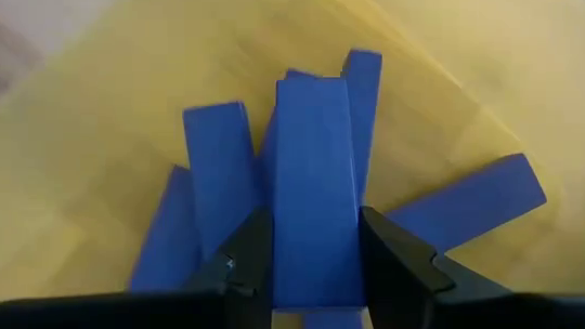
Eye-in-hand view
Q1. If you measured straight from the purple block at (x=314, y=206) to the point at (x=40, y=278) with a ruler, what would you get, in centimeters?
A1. 14.7 centimeters.

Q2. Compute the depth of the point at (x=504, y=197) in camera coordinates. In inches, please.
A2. 6.2 inches.

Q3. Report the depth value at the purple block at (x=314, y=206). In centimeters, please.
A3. 10.2 centimeters.

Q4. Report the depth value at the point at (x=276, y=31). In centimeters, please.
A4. 18.2 centimeters.

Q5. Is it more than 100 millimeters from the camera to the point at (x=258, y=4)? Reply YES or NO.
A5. YES.

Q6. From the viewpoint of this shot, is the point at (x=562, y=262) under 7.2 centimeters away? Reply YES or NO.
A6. NO.

